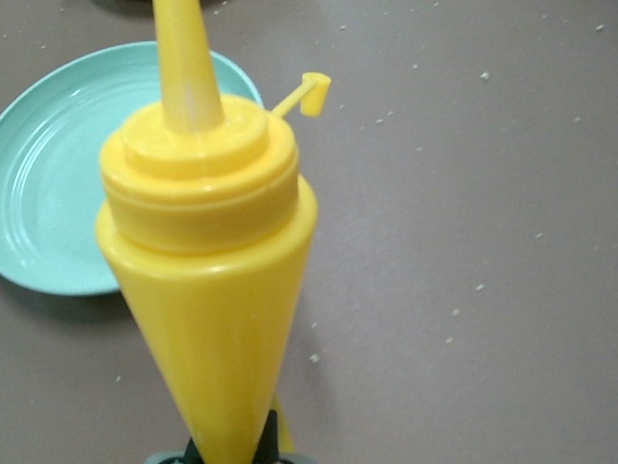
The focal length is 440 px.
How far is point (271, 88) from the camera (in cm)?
31.9
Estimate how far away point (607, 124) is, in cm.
26.5
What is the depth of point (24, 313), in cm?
26.7
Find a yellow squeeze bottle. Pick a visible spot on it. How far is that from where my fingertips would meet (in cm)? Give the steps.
Where the fingertips would meet: at (240, 437), depth ≈ 16.4 cm
Yellow squeeze bottle: at (207, 217), depth ≈ 6.9 cm
Forward = object depth − fingertip depth = 6.9 − 16.4 = -9.5 cm
Right of the fingertips ≈ 0.1 cm
Down from the fingertips ≈ -6.9 cm
Distance = √(forward² + right² + down²) = √((-9.5)² + 0.1² + (-6.9)²) = 11.7 cm
